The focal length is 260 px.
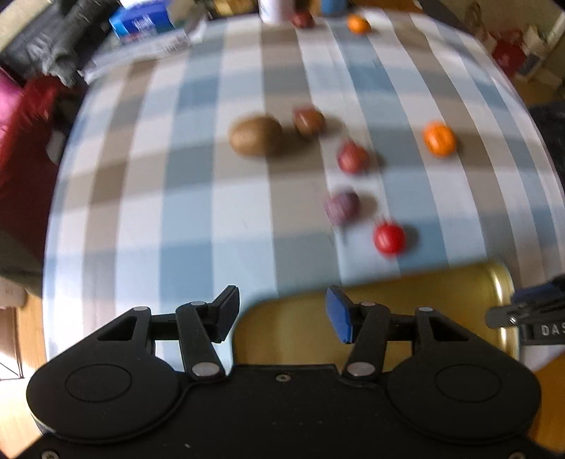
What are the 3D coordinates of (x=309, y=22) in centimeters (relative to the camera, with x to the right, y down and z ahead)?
(4.3, -36.1, 35.1)

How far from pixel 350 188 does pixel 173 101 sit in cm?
28.2

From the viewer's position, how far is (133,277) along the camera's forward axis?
0.264 m

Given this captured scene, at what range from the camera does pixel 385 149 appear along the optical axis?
0.295 meters

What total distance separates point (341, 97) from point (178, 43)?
33.2 cm

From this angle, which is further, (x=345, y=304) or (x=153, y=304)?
(x=153, y=304)

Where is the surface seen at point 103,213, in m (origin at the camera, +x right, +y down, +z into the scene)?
(-0.239, -0.023, 0.288)

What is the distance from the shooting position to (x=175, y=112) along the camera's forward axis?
32.6 cm

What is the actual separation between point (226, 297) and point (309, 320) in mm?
138

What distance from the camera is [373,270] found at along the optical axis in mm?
257

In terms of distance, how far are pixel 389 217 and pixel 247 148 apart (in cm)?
16.8

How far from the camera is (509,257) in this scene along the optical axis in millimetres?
250

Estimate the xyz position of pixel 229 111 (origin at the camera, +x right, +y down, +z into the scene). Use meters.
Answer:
(-0.074, -0.158, 0.319)

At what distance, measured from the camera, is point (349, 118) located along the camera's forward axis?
0.309 meters

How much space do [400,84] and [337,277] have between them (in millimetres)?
301

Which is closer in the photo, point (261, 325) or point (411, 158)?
point (261, 325)

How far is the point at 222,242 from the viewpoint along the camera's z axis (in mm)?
272

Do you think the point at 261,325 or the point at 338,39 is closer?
the point at 261,325

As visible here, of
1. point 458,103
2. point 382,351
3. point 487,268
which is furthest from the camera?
point 458,103

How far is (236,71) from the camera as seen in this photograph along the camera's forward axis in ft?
1.126

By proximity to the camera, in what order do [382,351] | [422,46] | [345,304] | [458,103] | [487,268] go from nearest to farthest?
[382,351]
[345,304]
[487,268]
[458,103]
[422,46]

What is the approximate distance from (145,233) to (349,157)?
0.799 ft

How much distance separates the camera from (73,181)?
12.09 inches
